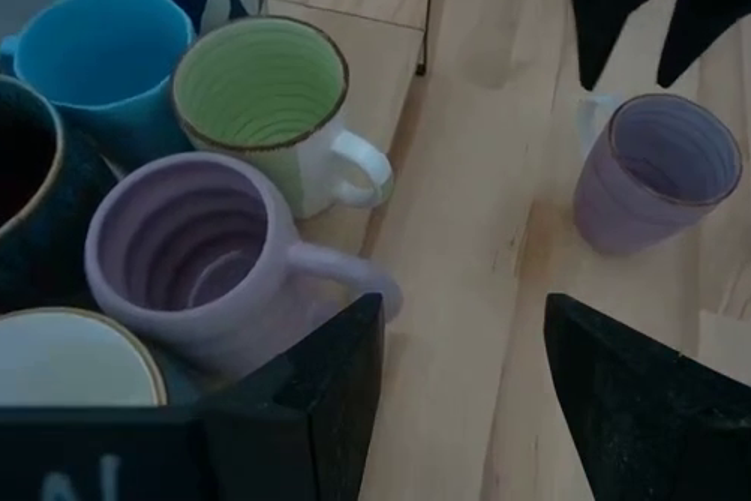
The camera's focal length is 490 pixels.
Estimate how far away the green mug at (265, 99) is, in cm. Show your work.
Actual size ~ 11.7 cm
Edge pixels: (232, 21), (315, 214)
Size in pixels = sqrt((315 - 232)**2 + (214 - 21)**2) = 210 px
Distance = focal length * actual size / size in pixels = 490 * 11.7 / 210 = 27.3 cm
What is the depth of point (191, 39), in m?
0.262
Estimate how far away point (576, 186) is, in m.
0.411
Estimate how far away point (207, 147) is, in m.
0.227
